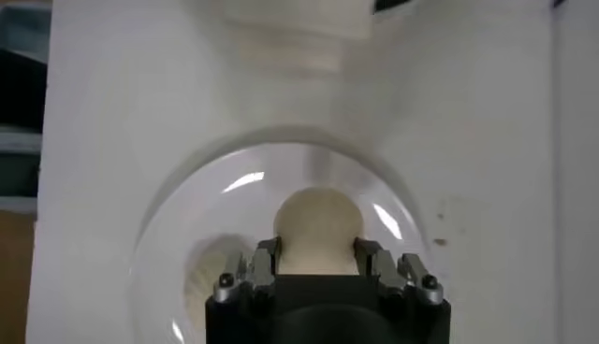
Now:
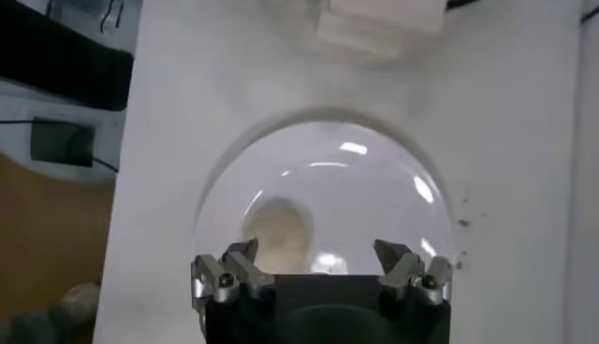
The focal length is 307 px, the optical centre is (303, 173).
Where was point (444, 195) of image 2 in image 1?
[414, 214]
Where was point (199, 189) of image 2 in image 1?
[134, 232]
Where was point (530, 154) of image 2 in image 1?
[507, 158]
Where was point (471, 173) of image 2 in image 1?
[443, 185]
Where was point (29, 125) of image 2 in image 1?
out of view
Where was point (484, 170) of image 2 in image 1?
[458, 181]
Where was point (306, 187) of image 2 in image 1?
[256, 220]
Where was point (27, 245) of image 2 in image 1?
out of view
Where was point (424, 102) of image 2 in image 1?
[384, 110]
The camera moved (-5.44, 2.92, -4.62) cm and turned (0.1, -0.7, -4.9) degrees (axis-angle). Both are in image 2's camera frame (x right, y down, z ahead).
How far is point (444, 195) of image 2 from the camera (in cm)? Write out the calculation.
Same point in image 1: (414, 214)
Lens distortion: small
With the camera's turn undone = (414, 214) rotated by (-0.1, 0.7, 4.9) degrees = (414, 224)
Disparity in x = 414 - 444 = -30 px
Pixels from centre = 414 - 303 = 111 px
Depth = (focal length · move right - pixels from centre · move ahead) / disparity = (307 · (-5.44) - 111 · (-4.62)) / (-30) = (-1670.08 - (-512.82)) / (-30) = -1157.26 / (-30) = 38.6 cm
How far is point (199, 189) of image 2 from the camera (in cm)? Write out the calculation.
Same point in image 1: (134, 232)
Lens distortion: small
With the camera's turn undone = (134, 232) rotated by (-0.1, 0.7, 4.9) degrees = (134, 218)
Disparity in x = 134 - 199 = -65 px
Pixels from centre = 134 - 303 = -169 px
Depth = (focal length · move right - pixels from centre · move ahead) / disparity = (307 · (-5.44) - (-169) · (-4.62)) / (-65) = (-1670.08 - 780.78) / (-65) = -2450.86 / (-65) = 37.7 cm
